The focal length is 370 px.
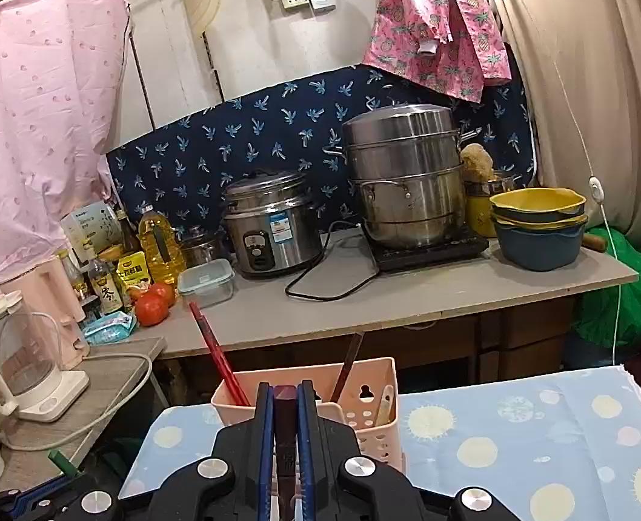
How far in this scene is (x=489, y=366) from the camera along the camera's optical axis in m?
0.867

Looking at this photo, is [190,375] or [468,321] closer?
[468,321]

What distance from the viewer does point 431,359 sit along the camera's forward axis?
841 millimetres

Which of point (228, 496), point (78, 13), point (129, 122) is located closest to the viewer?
point (228, 496)

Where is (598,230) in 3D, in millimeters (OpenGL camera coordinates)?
(891, 123, -959)

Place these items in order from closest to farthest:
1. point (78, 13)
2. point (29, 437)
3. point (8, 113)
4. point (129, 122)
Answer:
point (29, 437), point (8, 113), point (78, 13), point (129, 122)

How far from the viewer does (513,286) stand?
0.704 metres

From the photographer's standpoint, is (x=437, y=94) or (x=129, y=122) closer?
(x=437, y=94)

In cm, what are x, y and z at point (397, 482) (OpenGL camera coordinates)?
(1.7, -4.6, -6.8)

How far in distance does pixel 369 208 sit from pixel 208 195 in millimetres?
636

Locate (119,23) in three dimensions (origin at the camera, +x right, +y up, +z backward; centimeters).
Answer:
(-72.6, 93.4, -107.0)

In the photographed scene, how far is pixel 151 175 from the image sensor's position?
4.067ft

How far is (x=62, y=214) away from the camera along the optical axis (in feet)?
3.352

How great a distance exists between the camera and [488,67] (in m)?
0.855

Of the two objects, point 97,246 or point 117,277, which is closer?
point 117,277

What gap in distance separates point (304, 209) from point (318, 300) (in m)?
0.286

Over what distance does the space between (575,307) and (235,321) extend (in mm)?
849

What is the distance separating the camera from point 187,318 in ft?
2.899

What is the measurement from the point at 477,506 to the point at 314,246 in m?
0.996

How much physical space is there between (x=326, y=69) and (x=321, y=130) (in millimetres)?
256

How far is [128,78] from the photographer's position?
1.205m

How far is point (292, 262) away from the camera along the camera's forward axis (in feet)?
3.301

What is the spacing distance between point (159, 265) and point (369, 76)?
2.847ft
